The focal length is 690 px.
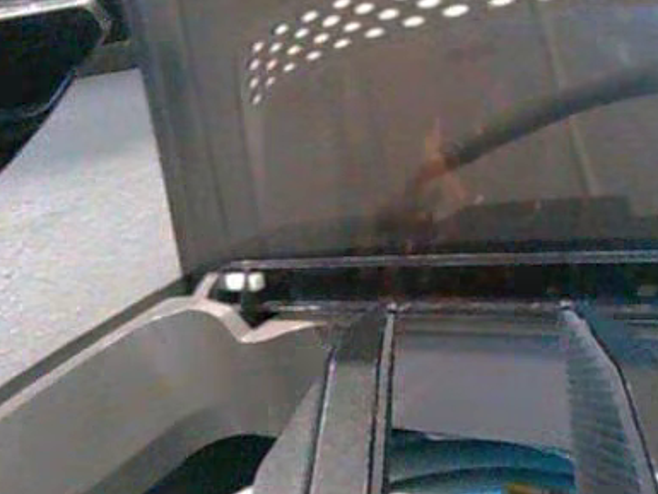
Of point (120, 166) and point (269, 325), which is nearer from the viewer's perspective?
point (269, 325)

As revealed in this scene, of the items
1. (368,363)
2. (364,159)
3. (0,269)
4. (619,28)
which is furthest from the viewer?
(0,269)

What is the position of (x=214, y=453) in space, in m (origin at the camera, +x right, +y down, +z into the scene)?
(-0.068, 0.127, 0.436)

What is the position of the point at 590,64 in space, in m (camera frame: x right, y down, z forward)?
(0.116, -0.081, 0.292)

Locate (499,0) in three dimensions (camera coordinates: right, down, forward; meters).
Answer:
(0.079, -0.114, 0.311)

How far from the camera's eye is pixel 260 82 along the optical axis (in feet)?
1.365

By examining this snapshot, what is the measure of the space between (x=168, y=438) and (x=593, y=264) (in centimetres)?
26.6

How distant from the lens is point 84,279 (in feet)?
1.950

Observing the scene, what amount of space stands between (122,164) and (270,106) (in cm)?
24.2

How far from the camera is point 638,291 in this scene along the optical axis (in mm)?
295

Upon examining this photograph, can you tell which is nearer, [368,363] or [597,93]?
[368,363]

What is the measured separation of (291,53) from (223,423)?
22.5 cm

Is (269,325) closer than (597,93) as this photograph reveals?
No

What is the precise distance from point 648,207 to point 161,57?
0.312 m

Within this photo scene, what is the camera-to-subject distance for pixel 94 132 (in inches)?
23.48

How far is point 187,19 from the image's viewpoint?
43.6 cm

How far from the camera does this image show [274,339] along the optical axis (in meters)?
0.418

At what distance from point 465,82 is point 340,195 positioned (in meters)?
0.108

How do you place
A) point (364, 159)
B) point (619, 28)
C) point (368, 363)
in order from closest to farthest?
point (368, 363), point (619, 28), point (364, 159)

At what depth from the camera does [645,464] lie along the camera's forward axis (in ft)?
0.234

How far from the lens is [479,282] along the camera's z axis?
35.3 cm

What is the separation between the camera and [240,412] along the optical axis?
1.430 feet
